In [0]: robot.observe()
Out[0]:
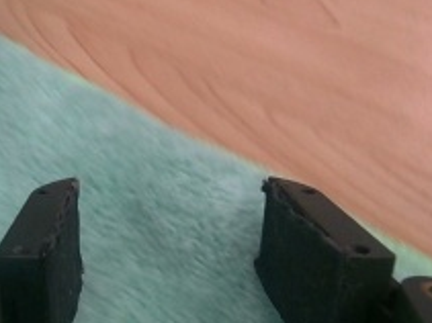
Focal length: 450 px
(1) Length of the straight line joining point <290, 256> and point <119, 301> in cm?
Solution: 3.5 cm
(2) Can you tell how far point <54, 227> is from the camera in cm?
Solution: 7.2 cm
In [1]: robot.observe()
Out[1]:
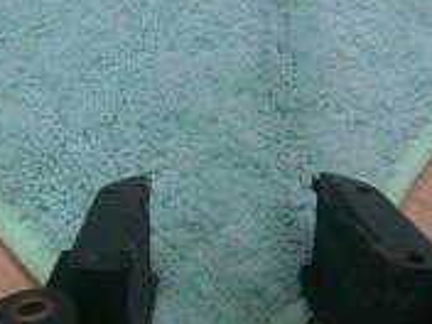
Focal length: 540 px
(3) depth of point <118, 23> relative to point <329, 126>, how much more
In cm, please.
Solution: 3.0 cm
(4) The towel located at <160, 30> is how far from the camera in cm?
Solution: 14.4 cm
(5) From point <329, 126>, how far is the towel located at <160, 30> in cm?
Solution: 5.5 cm
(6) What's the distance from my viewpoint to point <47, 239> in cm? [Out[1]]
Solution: 10.0 cm
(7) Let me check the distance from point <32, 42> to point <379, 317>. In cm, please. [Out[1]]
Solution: 11.4 cm
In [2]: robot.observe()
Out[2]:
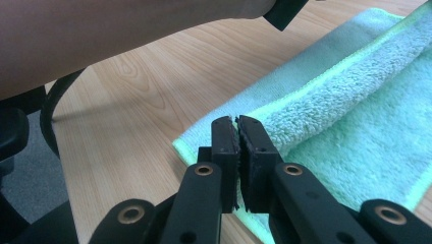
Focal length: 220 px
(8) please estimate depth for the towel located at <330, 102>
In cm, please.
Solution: 12.9 cm
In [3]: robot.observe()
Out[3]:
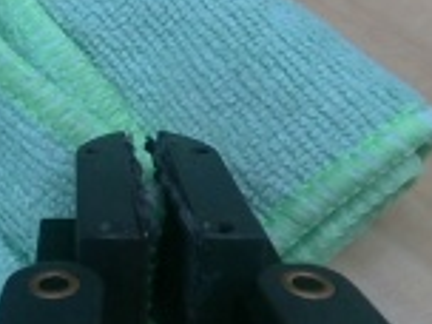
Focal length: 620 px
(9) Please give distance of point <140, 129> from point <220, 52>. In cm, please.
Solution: 1.8 cm
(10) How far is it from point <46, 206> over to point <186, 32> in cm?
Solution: 3.9 cm
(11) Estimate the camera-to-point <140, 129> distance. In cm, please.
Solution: 10.2 cm
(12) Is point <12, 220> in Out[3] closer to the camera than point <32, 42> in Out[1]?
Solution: yes
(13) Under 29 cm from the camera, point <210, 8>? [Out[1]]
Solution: yes
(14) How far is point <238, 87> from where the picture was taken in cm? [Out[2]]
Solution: 21.6 cm
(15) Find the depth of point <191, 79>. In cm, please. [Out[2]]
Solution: 23.9 cm
